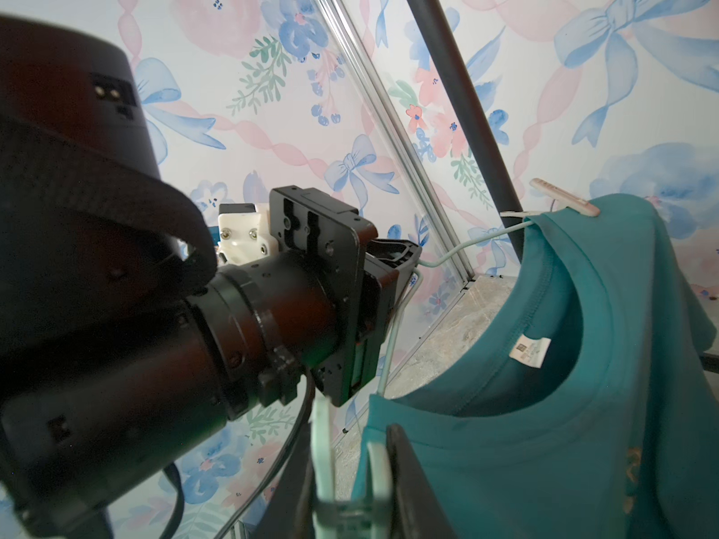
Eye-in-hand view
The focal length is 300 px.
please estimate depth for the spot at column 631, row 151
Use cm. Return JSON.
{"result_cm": 40.7}
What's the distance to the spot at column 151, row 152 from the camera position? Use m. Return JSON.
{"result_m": 0.087}
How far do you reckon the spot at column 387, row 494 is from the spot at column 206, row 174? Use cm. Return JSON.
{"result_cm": 55.5}
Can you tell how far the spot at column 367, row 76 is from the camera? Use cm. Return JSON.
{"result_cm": 63.7}
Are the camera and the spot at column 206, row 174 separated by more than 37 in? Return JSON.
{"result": false}
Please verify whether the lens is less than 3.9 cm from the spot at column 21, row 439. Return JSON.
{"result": false}
